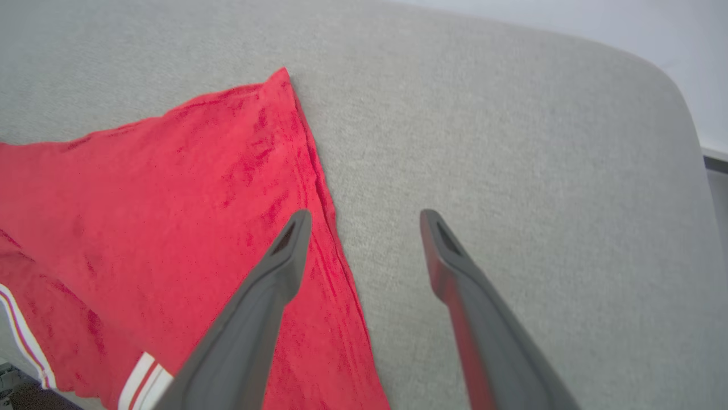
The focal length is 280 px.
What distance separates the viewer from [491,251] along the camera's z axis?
213 mm

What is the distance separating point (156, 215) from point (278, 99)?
0.481ft

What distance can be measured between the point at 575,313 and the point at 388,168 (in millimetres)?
177

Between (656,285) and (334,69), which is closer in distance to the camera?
(656,285)

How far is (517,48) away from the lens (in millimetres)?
306

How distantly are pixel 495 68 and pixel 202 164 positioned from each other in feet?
1.004

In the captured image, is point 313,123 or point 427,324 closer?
point 427,324

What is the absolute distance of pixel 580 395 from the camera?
17.3 centimetres

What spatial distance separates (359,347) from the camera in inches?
7.52

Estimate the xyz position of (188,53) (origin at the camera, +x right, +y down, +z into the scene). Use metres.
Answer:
(-0.194, -0.166, 0.303)

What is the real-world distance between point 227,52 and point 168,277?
0.787 feet

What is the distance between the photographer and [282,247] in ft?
0.291

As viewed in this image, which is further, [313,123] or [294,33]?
[294,33]

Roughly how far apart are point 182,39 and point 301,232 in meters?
0.352

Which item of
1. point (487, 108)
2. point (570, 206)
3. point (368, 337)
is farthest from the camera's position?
point (487, 108)

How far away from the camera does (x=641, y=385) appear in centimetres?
17.3

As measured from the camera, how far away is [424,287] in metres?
0.204

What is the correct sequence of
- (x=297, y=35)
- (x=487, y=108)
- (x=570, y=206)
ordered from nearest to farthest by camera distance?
(x=570, y=206) < (x=487, y=108) < (x=297, y=35)

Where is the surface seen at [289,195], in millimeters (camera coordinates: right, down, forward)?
(-60, -6, 228)

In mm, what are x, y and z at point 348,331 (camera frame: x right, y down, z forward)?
(-10, 91, 194)

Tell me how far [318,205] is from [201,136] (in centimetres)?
13.5

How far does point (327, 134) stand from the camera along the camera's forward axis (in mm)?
252

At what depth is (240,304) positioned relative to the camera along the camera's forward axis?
0.068 metres
